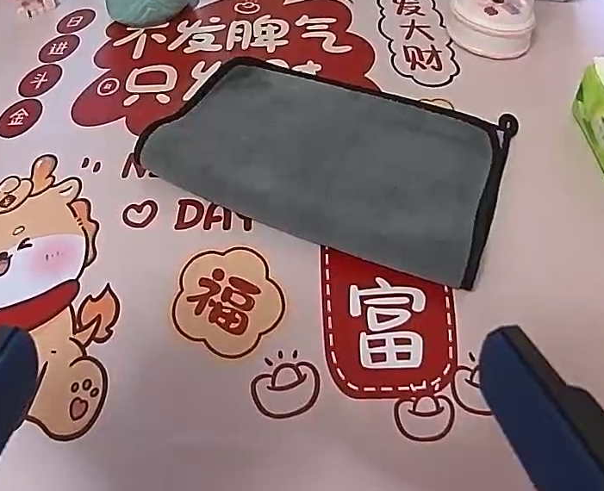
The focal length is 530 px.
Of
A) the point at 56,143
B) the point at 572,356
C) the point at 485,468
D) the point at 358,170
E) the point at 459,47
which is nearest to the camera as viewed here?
the point at 485,468

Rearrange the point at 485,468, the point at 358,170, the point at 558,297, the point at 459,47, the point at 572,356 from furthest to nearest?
the point at 459,47 → the point at 358,170 → the point at 558,297 → the point at 572,356 → the point at 485,468

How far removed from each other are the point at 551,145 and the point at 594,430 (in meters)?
0.456

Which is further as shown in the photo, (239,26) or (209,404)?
(239,26)

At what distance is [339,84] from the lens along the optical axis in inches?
20.12

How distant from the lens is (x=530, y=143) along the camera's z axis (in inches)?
18.66

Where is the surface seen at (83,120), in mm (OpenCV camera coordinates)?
(-229, -128, 506)

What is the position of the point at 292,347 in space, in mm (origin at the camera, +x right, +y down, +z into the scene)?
(-6, 71, 363)

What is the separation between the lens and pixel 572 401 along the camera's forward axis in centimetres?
8.7

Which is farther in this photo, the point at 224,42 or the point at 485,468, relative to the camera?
the point at 224,42

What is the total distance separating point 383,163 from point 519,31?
0.255 metres

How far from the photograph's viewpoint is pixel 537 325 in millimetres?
366

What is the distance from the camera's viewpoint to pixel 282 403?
340 mm

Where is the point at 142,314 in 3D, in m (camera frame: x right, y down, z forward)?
(-0.117, 0.053, 0.378)

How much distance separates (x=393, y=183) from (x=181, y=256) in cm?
18.2

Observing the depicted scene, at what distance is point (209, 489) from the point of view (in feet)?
0.999

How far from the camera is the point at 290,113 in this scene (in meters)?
0.490

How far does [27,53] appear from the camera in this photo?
589mm

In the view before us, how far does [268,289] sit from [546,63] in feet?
1.409

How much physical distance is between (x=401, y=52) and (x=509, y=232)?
259mm

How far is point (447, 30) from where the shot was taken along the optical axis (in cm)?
57.8

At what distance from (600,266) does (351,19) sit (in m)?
0.414

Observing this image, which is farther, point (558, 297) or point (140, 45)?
point (140, 45)
